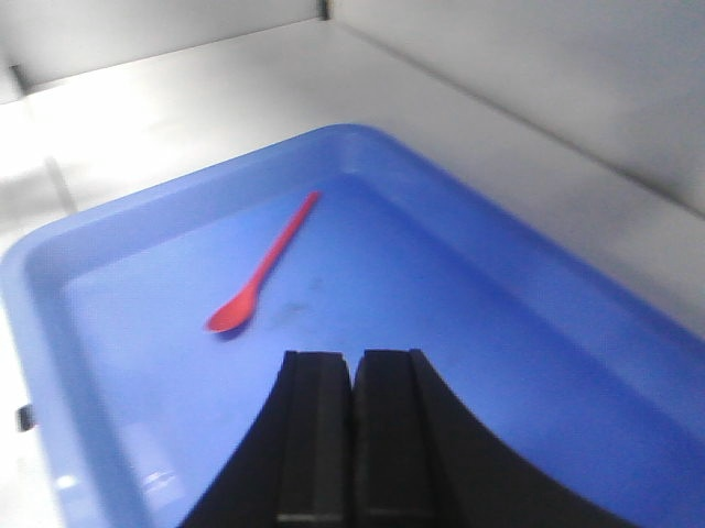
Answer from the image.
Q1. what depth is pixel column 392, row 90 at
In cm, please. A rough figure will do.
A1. 54 cm

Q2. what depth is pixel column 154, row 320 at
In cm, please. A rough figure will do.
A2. 30 cm

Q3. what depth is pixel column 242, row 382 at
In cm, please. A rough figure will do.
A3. 27 cm

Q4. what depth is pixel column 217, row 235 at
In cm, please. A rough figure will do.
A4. 36 cm

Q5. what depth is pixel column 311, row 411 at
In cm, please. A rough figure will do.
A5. 9 cm

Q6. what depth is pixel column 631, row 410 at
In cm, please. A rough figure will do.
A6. 26 cm

